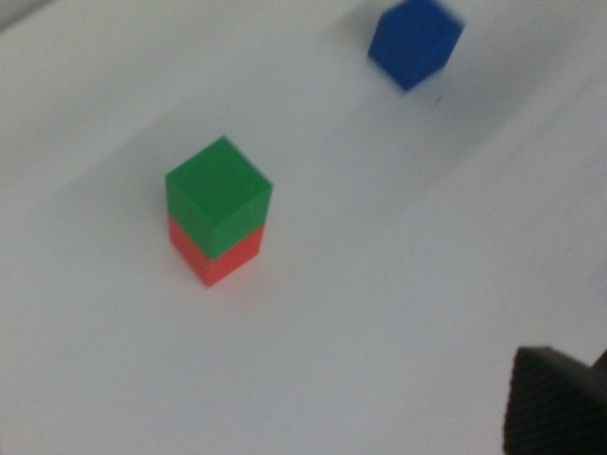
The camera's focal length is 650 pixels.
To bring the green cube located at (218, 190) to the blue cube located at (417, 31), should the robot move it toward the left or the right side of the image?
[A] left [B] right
B
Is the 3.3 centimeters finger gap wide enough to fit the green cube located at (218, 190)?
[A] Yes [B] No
B
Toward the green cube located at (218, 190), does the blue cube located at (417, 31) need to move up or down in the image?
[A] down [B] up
A
